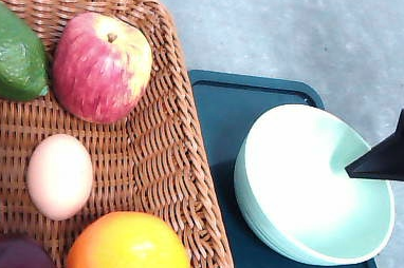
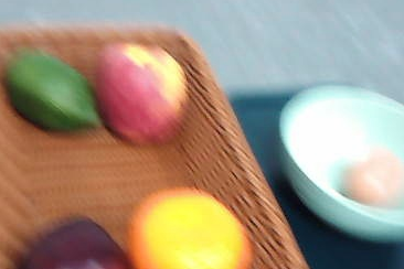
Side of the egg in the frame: right.
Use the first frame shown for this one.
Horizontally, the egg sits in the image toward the left.
